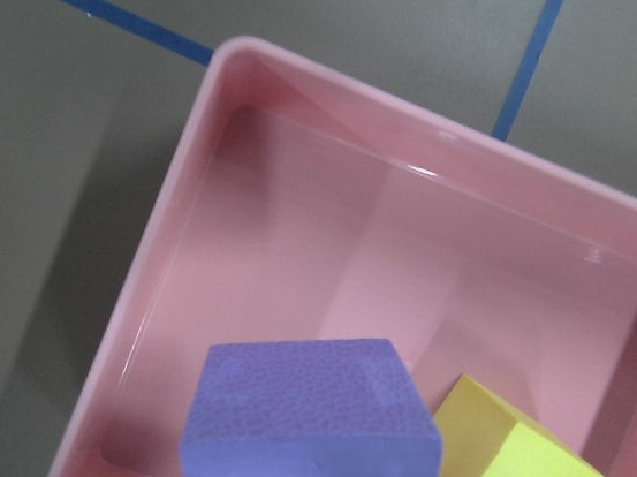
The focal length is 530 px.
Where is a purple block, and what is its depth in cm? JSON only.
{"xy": [300, 408], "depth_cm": 11.6}
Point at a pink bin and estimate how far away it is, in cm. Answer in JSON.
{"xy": [326, 209], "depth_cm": 30.8}
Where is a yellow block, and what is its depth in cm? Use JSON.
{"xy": [492, 439], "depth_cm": 26.7}
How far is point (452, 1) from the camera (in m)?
0.310
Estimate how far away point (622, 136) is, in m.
0.323
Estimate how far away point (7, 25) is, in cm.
29.1
